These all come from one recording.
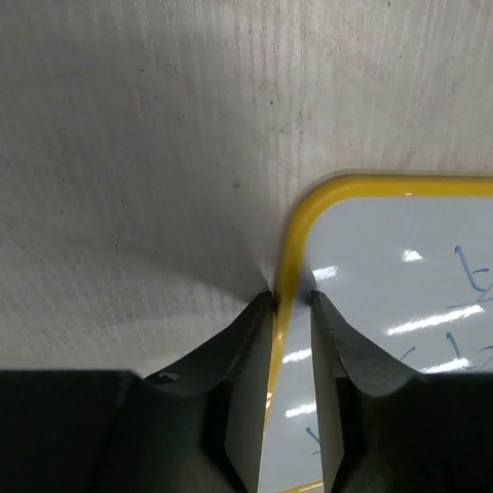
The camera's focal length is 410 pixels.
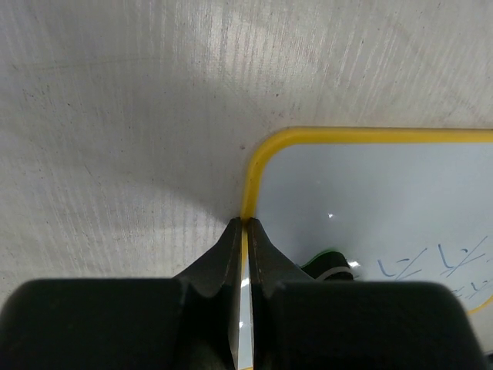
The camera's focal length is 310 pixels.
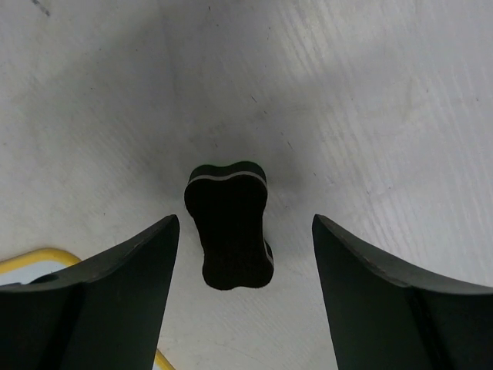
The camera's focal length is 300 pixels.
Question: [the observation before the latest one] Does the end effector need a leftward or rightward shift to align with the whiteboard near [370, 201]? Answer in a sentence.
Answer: For alignment with the whiteboard near [370, 201], the direction of travel is right.

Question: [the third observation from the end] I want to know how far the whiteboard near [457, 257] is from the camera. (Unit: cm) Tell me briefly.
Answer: The scene depth at the whiteboard near [457, 257] is 17.5 centimetres.

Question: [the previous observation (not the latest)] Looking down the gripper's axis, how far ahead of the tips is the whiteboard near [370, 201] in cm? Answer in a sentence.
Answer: Measured along the approach axis, the fingertips are short of the whiteboard near [370, 201] by 2.2 centimetres.

